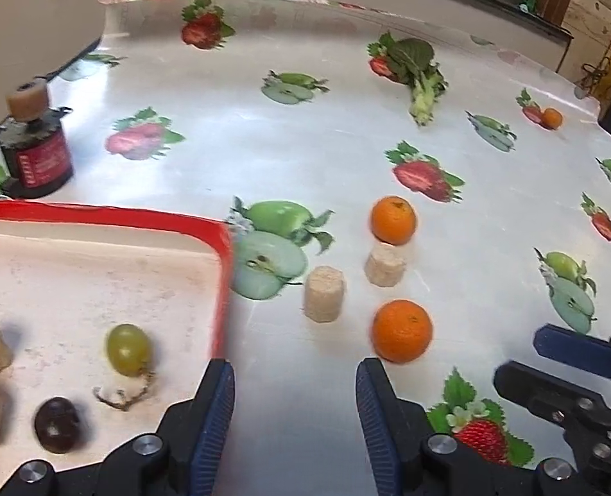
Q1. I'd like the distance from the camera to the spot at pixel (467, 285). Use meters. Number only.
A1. 0.278

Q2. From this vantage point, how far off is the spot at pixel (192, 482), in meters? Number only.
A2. 0.068

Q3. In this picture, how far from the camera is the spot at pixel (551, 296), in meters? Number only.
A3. 0.288

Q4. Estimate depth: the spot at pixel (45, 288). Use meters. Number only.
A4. 0.215

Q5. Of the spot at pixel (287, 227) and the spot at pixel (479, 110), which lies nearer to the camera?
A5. spot at pixel (287, 227)

